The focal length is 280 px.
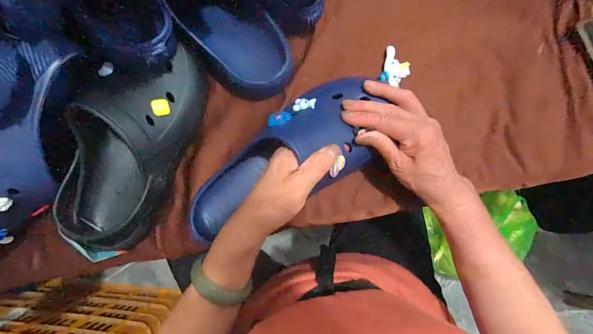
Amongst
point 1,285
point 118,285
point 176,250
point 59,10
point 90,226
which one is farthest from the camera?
point 118,285

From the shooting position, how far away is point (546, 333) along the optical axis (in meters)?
0.266

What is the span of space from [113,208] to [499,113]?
1.610ft

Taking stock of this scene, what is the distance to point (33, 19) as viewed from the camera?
10.57 inches

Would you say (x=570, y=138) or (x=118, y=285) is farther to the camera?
(x=118, y=285)

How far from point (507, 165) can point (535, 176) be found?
3.5 cm

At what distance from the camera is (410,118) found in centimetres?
27.7

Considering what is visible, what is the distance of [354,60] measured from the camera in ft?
1.260

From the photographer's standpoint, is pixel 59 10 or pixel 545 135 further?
pixel 545 135

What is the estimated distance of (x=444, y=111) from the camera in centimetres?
35.6

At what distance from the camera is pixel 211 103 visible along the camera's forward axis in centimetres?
38.2

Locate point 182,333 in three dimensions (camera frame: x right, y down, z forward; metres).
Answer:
(-0.110, 0.160, 0.272)

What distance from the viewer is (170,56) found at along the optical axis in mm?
331

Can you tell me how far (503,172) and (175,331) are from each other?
1.327 ft

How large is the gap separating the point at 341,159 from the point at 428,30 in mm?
234

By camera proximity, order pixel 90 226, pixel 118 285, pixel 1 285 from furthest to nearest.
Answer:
pixel 118 285 → pixel 1 285 → pixel 90 226

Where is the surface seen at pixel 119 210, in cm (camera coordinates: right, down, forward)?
(-22.2, 5.5, 35.5)

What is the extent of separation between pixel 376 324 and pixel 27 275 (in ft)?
3.495

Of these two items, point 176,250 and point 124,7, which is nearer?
point 124,7

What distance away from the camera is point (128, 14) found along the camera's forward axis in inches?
12.10

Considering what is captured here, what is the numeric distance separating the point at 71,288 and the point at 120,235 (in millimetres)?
817

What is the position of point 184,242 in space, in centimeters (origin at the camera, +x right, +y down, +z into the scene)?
(-15.0, 10.1, 37.9)

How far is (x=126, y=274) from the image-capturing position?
3.213ft
